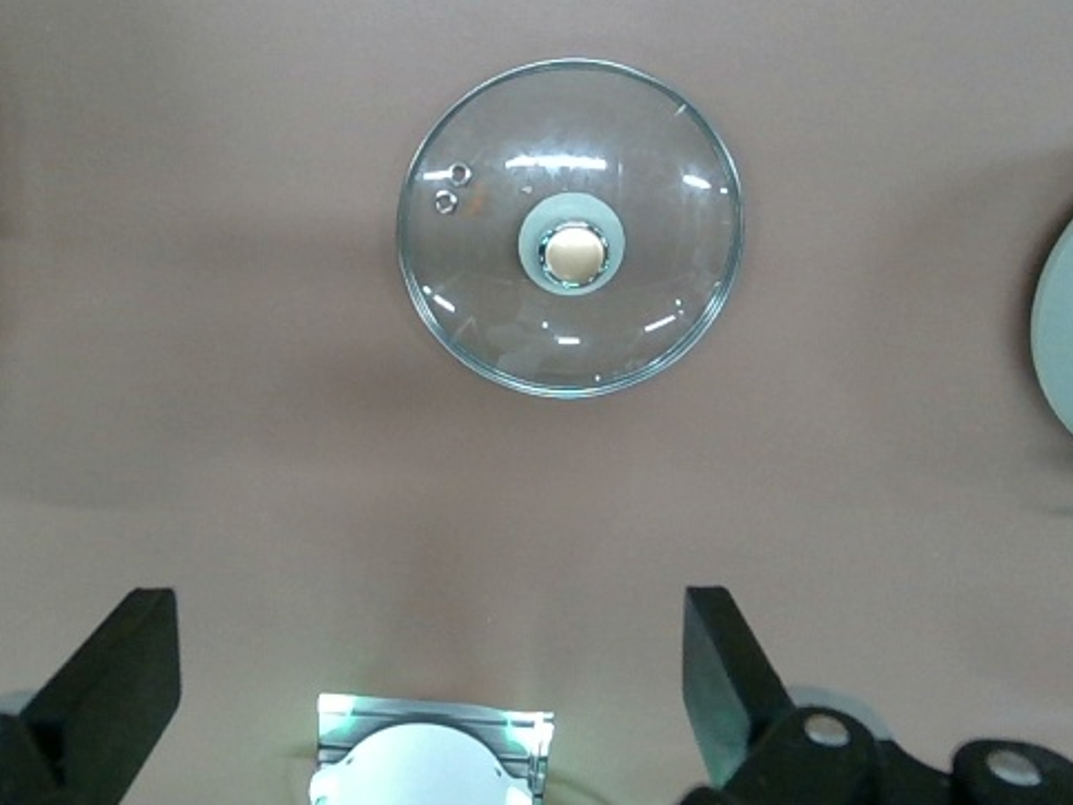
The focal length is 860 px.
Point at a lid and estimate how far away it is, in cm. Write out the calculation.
Position in the image: (573, 205)
Edges: (400, 228), (741, 228)
Size in pixels = 741 - 400 = 341 px
Real size ≈ 23.8 cm
Depth = focal length * real size / size in pixels = 860 * 23.8 / 341 = 60.0 cm
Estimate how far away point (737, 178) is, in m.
0.580
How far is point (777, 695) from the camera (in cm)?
11.6
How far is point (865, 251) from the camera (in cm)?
60.3
